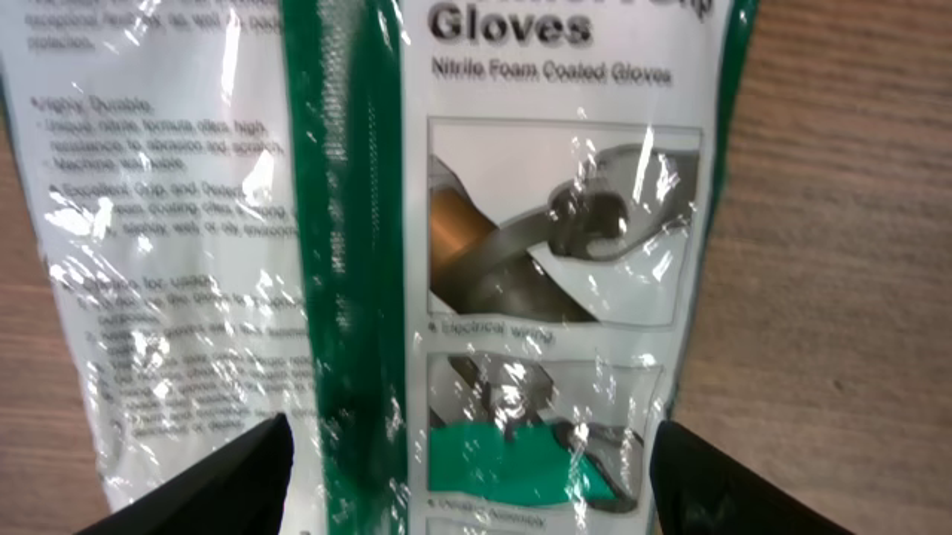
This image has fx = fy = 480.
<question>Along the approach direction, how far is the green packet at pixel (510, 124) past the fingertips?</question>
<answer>About 27 millimetres</answer>
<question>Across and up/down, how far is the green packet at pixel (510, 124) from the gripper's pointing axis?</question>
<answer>Right by 8 millimetres / up by 57 millimetres</answer>
